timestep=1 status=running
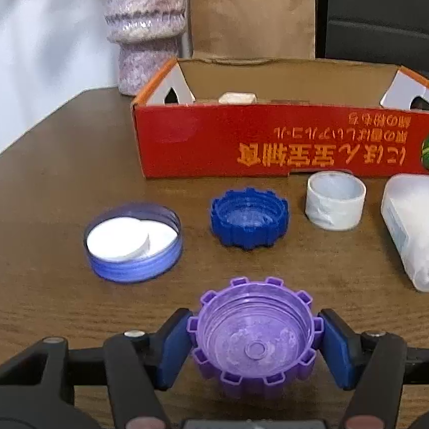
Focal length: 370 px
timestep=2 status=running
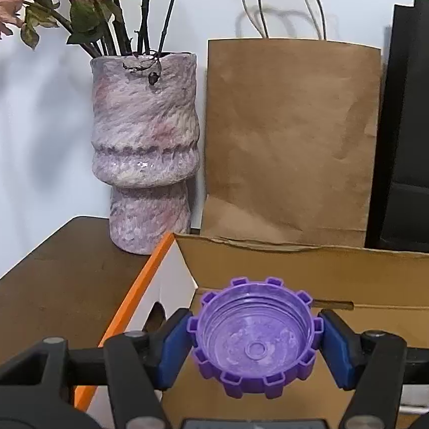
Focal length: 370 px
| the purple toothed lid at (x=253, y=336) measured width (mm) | 49 |
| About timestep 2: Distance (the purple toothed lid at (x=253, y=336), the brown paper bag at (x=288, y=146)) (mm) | 318 |
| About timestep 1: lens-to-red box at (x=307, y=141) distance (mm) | 323 |
